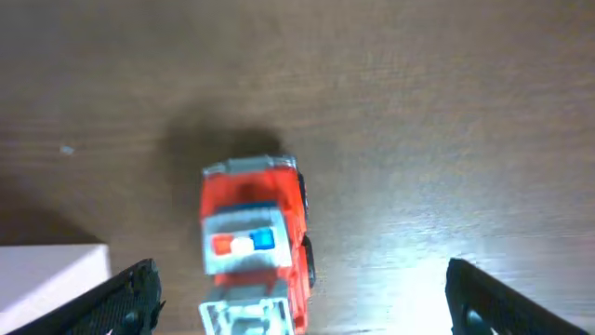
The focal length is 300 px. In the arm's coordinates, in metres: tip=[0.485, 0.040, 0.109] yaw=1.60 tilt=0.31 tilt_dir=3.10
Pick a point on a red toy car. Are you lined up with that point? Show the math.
Red toy car: at (257, 247)
Spot straight below the gripper: (292, 224)
Error right in the picture ≈ -0.016 m
Error up in the picture ≈ -0.008 m
Picture right, in the arm's axes = (cos(yaw), sin(yaw)) = (cos(1.60), sin(1.60)) = (-0.029, 1.000)
Picture up, in the arm's axes = (-sin(yaw), cos(yaw)) = (-1.000, -0.029)
Move = error right · picture right + error up · picture up = -0.016 · (-0.029, 1.000) + (-0.008) · (-1.000, -0.029) = (0.008, -0.016) m
Goal = tip + move = (0.485, 0.040) + (0.008, -0.016) = (0.493, 0.024) m
Distance to move = √(0.008² + (-0.016)²) = 0.018 m
Lined up (within 0.02 m)? 0.018 < 0.02, so yes
